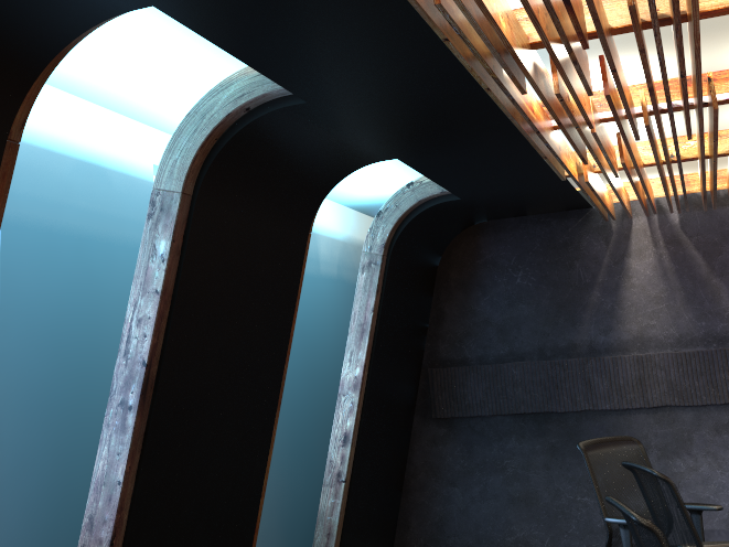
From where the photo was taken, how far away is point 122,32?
5.00 metres

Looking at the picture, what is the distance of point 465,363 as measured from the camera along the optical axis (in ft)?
30.7

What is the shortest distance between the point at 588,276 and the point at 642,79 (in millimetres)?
2677

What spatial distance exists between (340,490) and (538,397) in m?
2.19

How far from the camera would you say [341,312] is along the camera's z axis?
34.0ft

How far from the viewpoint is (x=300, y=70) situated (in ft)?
13.9

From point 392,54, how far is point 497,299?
213 inches

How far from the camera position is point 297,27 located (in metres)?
3.70

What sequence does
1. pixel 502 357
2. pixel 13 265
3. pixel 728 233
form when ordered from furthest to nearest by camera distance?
1. pixel 502 357
2. pixel 728 233
3. pixel 13 265

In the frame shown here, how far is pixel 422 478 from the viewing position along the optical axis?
30.9 feet

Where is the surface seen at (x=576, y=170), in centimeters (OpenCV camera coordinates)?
(149, -73, 688)

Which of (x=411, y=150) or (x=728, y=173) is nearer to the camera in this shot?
(x=411, y=150)

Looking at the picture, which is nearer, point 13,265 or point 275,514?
point 13,265

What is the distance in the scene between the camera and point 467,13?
3.37 metres

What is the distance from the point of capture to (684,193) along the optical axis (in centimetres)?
775

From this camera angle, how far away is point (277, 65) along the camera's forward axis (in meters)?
4.15

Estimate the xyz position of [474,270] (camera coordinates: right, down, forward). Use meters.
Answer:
(1.04, -0.04, 9.38)

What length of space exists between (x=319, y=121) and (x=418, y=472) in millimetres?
5070

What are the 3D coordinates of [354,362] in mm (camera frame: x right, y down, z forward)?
(-84, 695, 7957)

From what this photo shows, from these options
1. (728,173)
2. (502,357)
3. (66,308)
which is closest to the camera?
(66,308)

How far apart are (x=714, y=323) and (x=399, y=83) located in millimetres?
5156

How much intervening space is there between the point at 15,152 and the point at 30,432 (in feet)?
7.49

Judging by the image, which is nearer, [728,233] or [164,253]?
[164,253]
